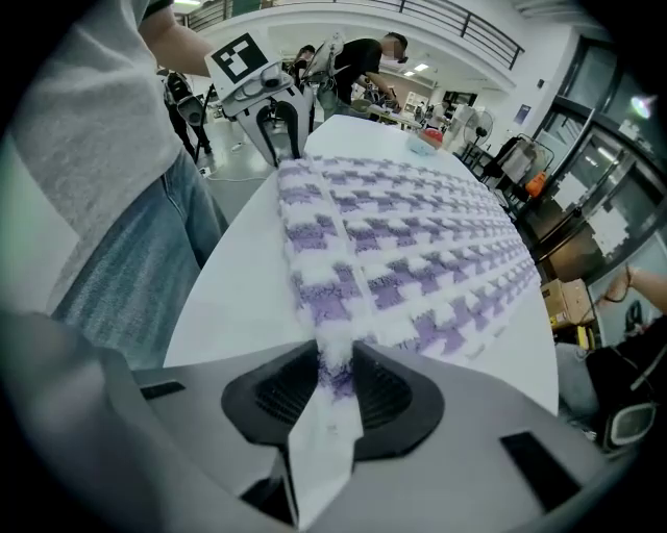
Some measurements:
Question: In terms of distance to the camera, which is greater: the surface at (x=460, y=201) or the towel @ (x=406, y=250)?
Answer: surface at (x=460, y=201)

Question: is the surface at (x=381, y=355) closer than 6.5 cm to the camera
Answer: no

Question: distance from camera to the surface at (x=275, y=394)? Use cm. Leave out the unit.
Answer: 6.3

Question: distance from camera to the surface at (x=294, y=170)? Use cm. Leave out the unit.
Answer: 20.4

Question: What's the camera's distance to the surface at (x=426, y=271)? Use cm. Leave out the unit.
Answer: 15.6

